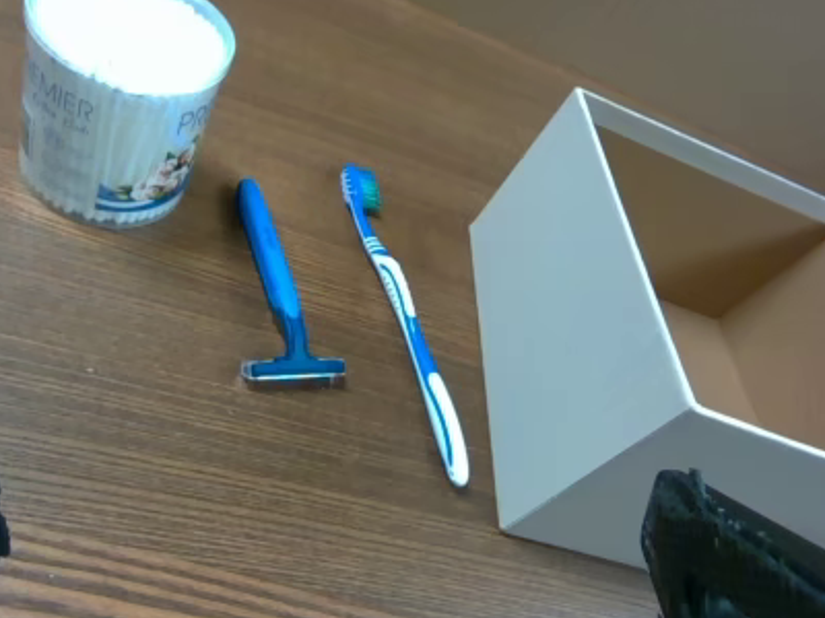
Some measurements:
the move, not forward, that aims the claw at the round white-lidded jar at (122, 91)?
Needs 7.3 centimetres to the left and 2.4 centimetres up to point at the round white-lidded jar at (122, 91).

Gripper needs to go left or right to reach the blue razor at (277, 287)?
Left.

